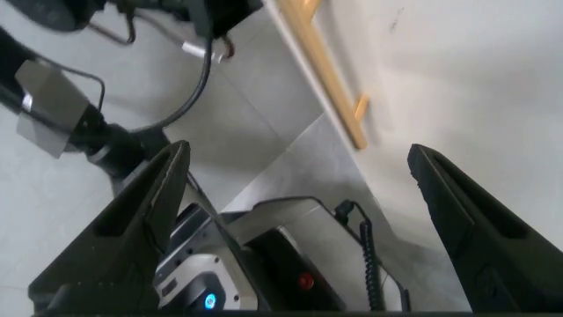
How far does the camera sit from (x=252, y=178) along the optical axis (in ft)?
3.464

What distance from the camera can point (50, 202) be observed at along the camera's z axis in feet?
2.078

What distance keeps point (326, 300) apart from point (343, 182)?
42.9 cm

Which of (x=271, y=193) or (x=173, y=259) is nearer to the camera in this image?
(x=173, y=259)

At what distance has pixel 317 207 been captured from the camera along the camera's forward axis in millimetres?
590

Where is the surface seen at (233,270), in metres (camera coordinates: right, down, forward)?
(-0.060, 0.145, 0.367)

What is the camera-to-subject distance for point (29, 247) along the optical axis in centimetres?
66.2

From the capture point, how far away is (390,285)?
0.480m

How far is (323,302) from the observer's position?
50.6cm

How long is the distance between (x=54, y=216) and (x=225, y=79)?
52.1 centimetres

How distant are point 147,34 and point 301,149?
58.4 cm

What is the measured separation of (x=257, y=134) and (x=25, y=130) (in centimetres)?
61.7

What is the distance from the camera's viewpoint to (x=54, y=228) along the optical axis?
67.2 centimetres

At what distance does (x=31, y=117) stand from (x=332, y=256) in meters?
0.506

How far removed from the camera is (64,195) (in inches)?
25.26

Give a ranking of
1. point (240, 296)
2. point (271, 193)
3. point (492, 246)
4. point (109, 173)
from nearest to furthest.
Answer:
point (492, 246), point (240, 296), point (109, 173), point (271, 193)

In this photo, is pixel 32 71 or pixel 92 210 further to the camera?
pixel 92 210

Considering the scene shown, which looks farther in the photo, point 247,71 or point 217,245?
point 247,71

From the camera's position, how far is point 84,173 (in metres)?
0.641

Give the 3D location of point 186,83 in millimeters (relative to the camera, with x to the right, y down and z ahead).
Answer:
(-234, -187, 721)

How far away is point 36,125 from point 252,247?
41.2 cm

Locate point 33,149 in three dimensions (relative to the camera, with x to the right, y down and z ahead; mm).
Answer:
(-488, -17, 565)

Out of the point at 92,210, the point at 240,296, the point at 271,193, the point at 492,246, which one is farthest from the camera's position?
the point at 271,193
